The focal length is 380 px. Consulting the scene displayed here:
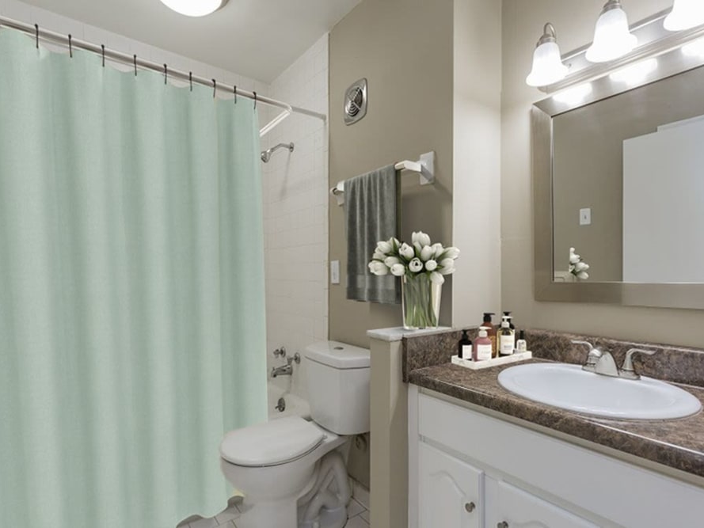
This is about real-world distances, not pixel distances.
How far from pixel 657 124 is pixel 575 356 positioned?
79 centimetres

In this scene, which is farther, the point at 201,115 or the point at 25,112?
the point at 201,115

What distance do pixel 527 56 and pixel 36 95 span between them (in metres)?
1.82

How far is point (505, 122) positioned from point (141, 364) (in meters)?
1.81

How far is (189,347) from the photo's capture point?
65.7 inches

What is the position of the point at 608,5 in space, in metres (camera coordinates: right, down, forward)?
(0.77, -0.78, 1.10)

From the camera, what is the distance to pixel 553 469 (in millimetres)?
849

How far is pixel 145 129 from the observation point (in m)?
1.56

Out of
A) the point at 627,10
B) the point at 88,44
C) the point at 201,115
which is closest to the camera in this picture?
the point at 627,10

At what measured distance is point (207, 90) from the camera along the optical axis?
169cm

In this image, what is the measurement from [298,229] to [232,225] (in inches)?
28.9

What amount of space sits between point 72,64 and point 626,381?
83.9 inches

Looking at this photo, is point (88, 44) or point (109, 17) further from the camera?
point (109, 17)

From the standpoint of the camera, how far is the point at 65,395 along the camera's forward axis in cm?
143

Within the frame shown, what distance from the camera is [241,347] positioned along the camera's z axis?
70.1 inches

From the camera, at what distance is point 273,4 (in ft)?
6.51

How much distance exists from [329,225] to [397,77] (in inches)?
34.1

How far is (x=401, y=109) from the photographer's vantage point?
5.55 feet

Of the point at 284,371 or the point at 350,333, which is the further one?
the point at 284,371

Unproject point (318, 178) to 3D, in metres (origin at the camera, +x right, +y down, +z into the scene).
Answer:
(-0.20, -0.52, 2.30)

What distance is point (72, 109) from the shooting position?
1.42 m

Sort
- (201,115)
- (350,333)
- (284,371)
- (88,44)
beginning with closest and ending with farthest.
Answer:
(88,44), (201,115), (350,333), (284,371)

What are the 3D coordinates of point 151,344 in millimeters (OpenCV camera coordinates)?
(-802, 325, 1554)
